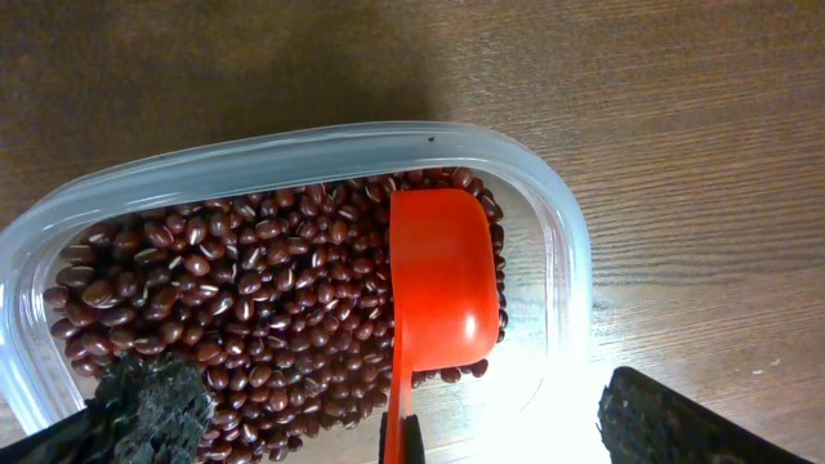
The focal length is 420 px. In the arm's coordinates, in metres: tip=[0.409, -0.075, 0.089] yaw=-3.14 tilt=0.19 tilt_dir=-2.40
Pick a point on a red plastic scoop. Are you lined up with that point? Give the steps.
Red plastic scoop: pixel (442, 266)
Going straight down, the gripper lands at: (387, 287)
Gap right in the image ≈ 0.014 m
Gap up in the image ≈ 0.017 m
Image right, in the arm's axes = (cos(yaw), sin(yaw)) = (cos(-3.14), sin(-3.14)) = (-1.000, -0.002)
Image up, in the arm's axes = (-sin(yaw), cos(yaw)) = (0.002, -1.000)
Move = gap right × image right + gap up × image up = 0.014 × (-1.000, -0.002) + 0.017 × (0.002, -1.000) = (-0.014, -0.017) m
Goal = tip + move = (0.409, -0.075) + (-0.014, -0.017) = (0.395, -0.092) m
Length of the move = √((-0.014)² + (-0.017)²) = 0.022 m
Lined up (within 0.02 m)? 0.022 ≥ 0.02, so no
